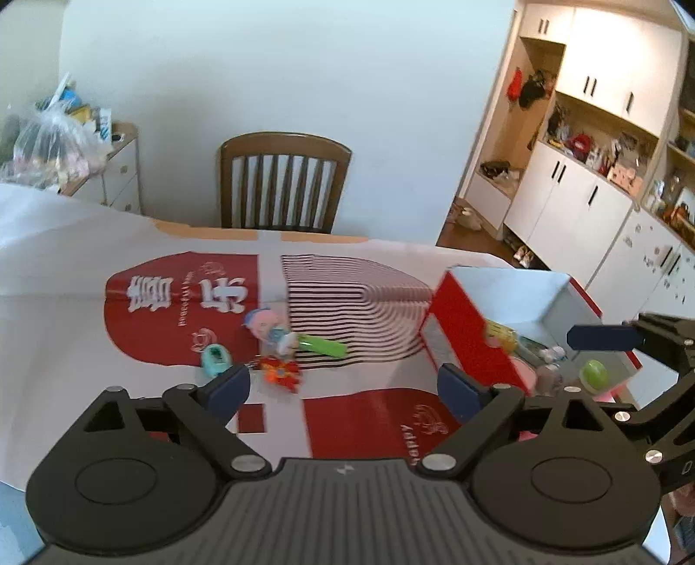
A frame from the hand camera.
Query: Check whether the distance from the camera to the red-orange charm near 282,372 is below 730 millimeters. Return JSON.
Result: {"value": true}
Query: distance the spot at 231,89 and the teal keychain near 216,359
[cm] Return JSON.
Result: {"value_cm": 95.5}
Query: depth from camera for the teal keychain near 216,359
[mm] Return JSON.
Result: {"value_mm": 323}
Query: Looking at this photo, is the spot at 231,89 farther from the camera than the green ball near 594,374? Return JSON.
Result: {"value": true}
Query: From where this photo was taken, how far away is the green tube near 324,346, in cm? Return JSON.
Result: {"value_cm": 37.2}
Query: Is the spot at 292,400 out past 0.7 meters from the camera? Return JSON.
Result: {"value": false}
